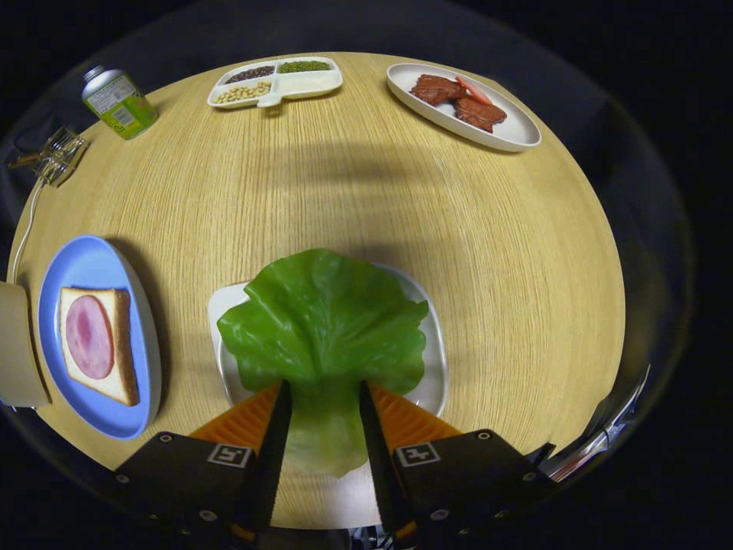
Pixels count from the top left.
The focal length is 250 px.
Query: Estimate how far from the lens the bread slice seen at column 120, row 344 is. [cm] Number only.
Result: 11.0
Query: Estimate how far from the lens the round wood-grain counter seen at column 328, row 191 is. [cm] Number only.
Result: 17.5
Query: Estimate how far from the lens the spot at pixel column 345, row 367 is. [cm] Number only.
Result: 13.3
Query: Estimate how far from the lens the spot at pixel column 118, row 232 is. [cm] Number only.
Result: 14.7
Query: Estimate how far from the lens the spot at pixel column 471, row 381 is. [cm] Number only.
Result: 15.4
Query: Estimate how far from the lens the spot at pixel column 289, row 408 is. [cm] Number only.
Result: 11.9
